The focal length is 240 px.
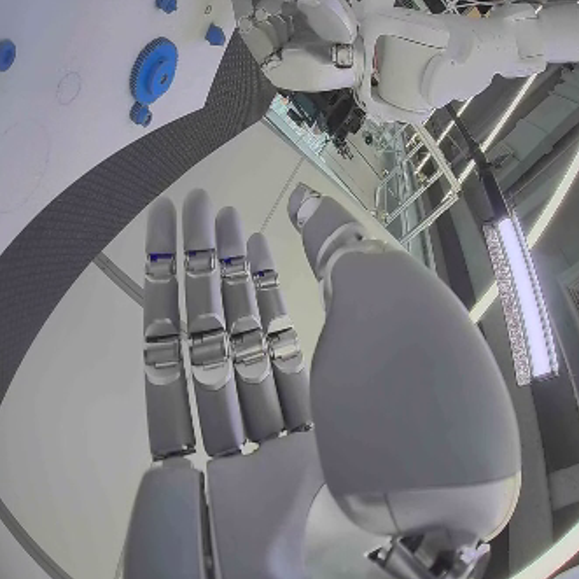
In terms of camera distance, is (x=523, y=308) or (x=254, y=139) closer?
(x=523, y=308)

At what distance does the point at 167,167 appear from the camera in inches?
15.04

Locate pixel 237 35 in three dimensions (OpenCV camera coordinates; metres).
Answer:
(-0.093, -0.308, 0.280)

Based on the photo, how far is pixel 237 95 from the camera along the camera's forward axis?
43.6 cm

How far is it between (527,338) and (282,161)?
1.34m

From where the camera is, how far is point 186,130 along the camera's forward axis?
35.8 centimetres

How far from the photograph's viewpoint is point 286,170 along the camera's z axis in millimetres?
1339

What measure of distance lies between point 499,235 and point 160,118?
29.55 inches

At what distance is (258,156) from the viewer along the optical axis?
128.5 centimetres

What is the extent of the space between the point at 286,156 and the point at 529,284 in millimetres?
1301

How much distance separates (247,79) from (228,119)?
94 millimetres

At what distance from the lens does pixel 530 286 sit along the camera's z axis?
0.36 meters

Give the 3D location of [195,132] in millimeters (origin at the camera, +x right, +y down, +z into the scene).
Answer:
(-183, -233, 391)

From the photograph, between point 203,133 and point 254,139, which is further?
point 254,139

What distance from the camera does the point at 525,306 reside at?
36.7 centimetres

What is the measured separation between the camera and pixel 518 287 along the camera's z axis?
389mm

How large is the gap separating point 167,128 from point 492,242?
2.428 feet

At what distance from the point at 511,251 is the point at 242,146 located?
1.31 m

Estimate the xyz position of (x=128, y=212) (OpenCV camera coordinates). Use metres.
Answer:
(-0.267, -0.099, 0.336)

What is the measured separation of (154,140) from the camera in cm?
29.6

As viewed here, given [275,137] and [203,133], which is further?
[275,137]
